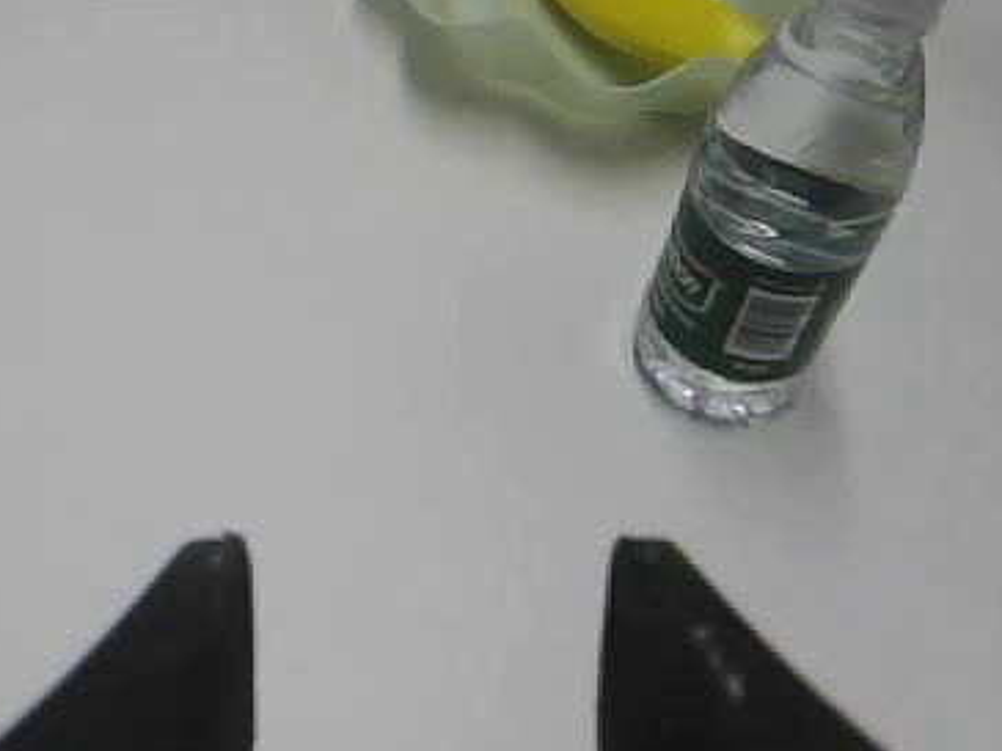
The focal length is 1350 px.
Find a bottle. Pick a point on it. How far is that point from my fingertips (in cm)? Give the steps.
Where the fingertips would meet: at (428, 671), depth ~ 12.0 cm
Bottle: at (802, 163), depth ~ 37.0 cm
Forward = object depth - fingertip depth = 37.0 - 12.0 = 25.0 cm
Right of the fingertips ~ 10.8 cm
Down from the fingertips ~ -6.5 cm
Total distance = sqrt(forward**2 + right**2 + down**2) = sqrt(25.0**2 + 10.8**2 + (-6.5)**2) = 28.0 cm
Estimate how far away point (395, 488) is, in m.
0.417
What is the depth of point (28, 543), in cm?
39.0
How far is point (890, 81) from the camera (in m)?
0.355
